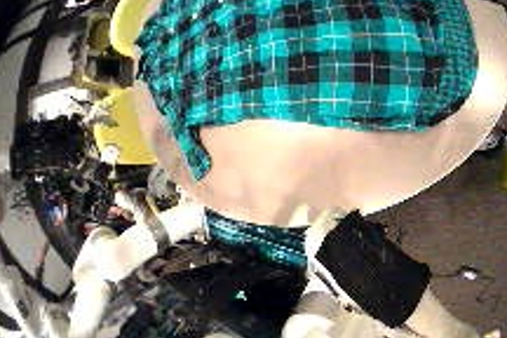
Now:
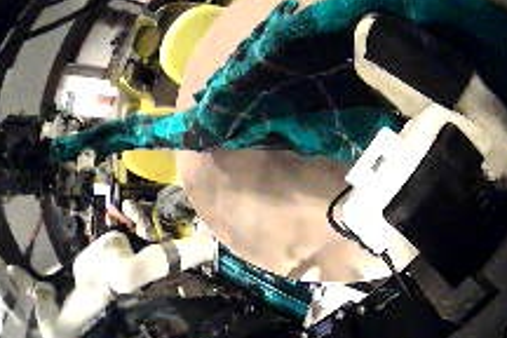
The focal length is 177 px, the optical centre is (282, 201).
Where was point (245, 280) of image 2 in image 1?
[239, 240]
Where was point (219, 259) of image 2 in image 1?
[208, 223]
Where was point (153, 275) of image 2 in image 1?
[143, 256]
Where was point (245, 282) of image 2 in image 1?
[240, 242]
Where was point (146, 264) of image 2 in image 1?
[133, 245]
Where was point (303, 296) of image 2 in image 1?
[297, 244]
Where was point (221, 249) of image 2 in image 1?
[208, 213]
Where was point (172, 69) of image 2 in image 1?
[124, 46]
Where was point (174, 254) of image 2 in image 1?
[160, 229]
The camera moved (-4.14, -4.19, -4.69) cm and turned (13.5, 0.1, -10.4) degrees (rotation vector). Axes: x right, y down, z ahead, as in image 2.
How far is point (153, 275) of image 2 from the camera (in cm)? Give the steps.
In image 1: (143, 256)
Lens distortion: too large to triangulate
Estimated depth ~ 37.2 cm
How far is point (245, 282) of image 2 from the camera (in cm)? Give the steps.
In image 1: (240, 242)
Lens distortion: too large to triangulate
Estimated depth ~ 49.5 cm
